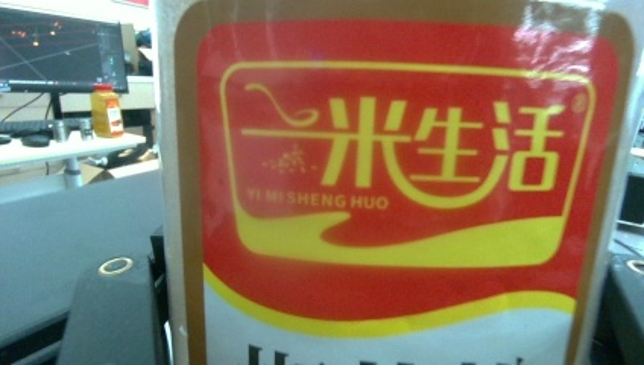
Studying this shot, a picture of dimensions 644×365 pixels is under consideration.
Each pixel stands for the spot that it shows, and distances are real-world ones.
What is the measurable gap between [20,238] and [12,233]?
0.010m

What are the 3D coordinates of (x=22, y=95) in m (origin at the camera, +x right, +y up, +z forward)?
(-1.260, 0.368, 1.373)

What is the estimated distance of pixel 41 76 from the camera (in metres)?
1.315

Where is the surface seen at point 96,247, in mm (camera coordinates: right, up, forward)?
(-139, -39, 201)

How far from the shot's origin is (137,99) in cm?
228.4

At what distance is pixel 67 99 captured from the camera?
1497 millimetres

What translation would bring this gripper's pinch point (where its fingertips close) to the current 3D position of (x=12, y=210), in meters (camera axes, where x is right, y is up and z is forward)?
(-0.234, -0.013, 0.124)

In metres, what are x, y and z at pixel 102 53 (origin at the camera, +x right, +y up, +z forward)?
(-0.972, 0.570, 1.446)

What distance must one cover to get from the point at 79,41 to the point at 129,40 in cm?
114.0

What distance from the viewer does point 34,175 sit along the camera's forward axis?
1391 mm

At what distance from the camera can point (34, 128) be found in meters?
1.252

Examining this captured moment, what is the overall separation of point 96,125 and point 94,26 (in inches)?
18.21

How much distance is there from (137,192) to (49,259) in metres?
0.116

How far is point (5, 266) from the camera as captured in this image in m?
0.175

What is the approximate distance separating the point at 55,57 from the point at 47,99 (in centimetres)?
22.6

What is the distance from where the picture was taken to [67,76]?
137.1 cm

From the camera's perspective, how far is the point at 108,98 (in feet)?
4.238

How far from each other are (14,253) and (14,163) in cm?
114.3

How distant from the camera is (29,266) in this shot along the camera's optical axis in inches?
6.95
